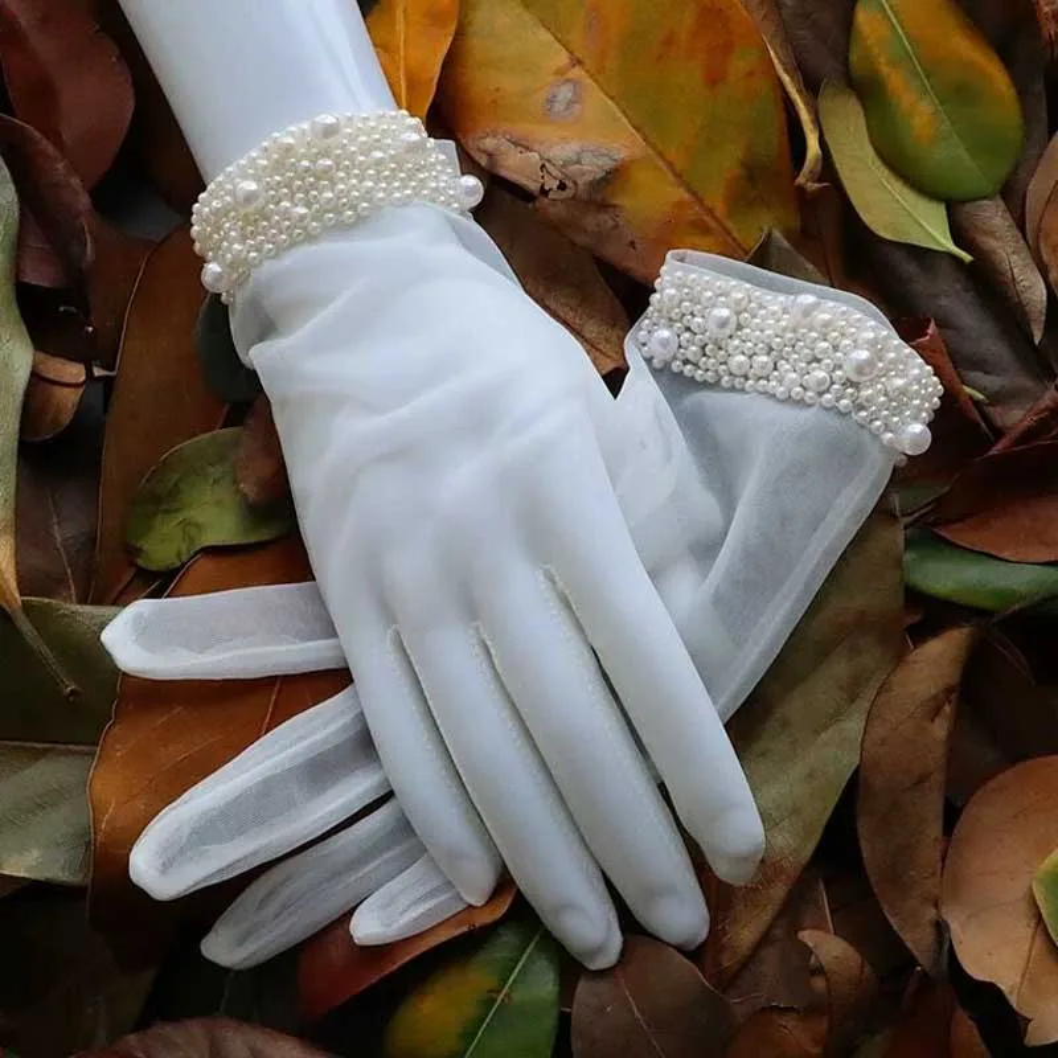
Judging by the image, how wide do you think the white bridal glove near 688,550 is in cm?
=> Close to 10.6 centimeters.
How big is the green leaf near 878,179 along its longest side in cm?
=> Probably 5.7 centimeters.
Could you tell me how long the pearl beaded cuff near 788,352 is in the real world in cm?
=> 7.6 centimeters, roughly.
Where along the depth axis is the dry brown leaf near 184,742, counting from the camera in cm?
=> About 54.1 centimeters.
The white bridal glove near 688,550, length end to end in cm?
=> My estimate is 23.2 centimeters.
